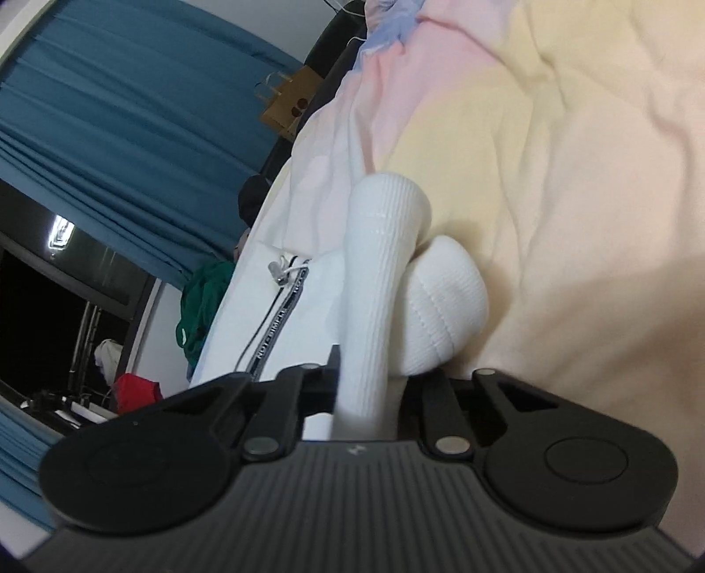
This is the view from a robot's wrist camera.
Q: Guess how far the brown paper bag located at (295, 106) is from the lens. Use meters. Format: JSON
A: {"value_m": 1.37}
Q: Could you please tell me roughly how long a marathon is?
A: A marathon is about 42.2 kilometres long.
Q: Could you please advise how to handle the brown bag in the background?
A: Lift it gently by its handles.
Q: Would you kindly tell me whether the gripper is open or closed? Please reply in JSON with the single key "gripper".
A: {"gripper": "closed"}
Q: What's the camera depth reading for point (278, 157), in meters? Format: JSON
A: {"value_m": 1.46}
Q: which one is more distant point (291, 50) or point (602, 154)
Format: JSON
A: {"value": "point (291, 50)"}
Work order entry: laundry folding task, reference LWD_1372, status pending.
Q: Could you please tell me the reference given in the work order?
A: LWD_1372
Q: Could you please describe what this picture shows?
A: A black gripper is holding part of a white garment over a pastel-coloured sheet, with blue curtains and a brown paper bag in the background.
